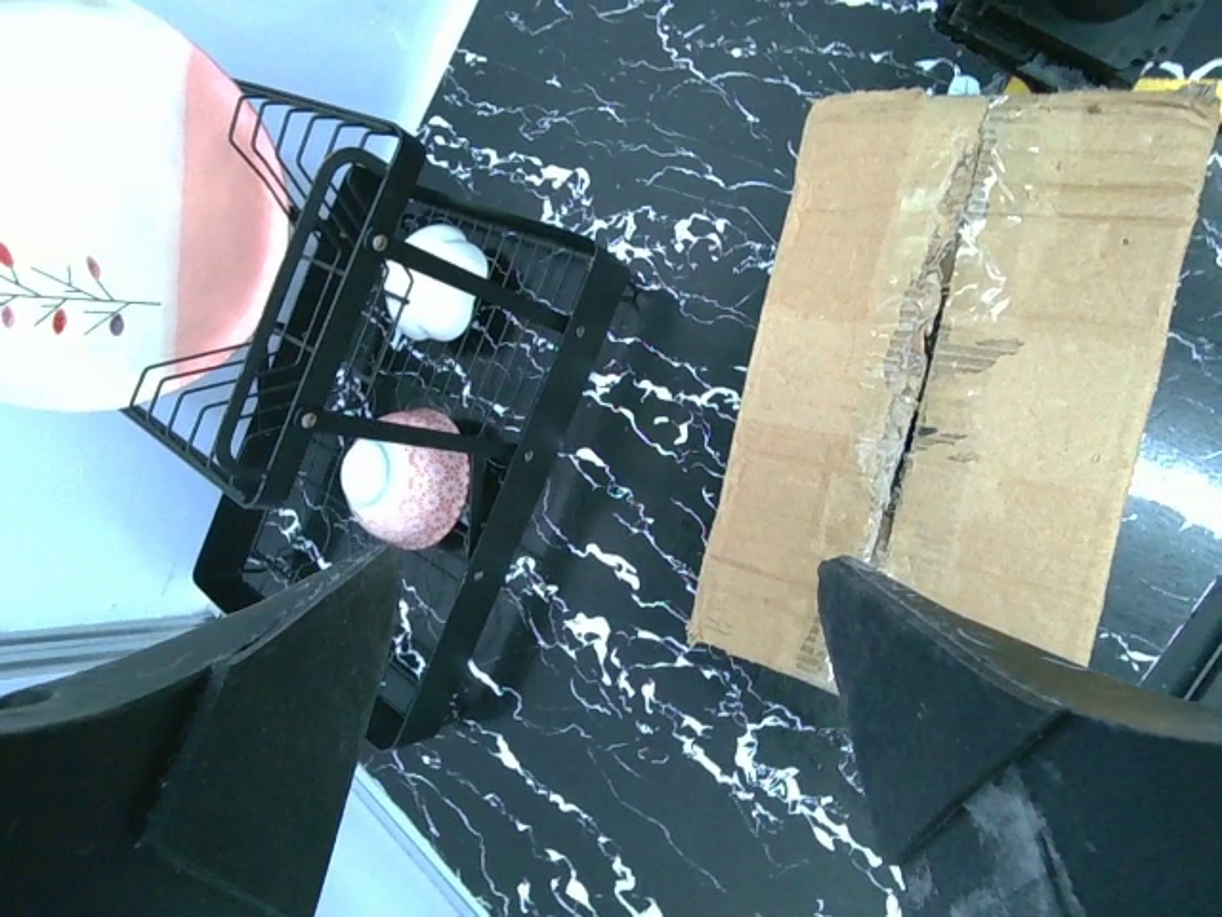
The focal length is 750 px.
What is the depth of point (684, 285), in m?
0.548
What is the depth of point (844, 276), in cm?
30.9
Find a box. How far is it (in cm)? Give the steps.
Location: (951, 377)
Edges: (759, 332), (1144, 422)
Size in pixels = √((1144 − 759)² + (422 − 332)²) = 395 px
Actual size ≈ 14.6 cm
Distance from the camera = focal length × actual size ÷ size in pixels = 750 × 14.6 ÷ 395 = 27.7 cm
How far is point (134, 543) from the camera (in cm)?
70.4
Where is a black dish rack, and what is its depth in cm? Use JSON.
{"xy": [264, 415], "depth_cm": 66.6}
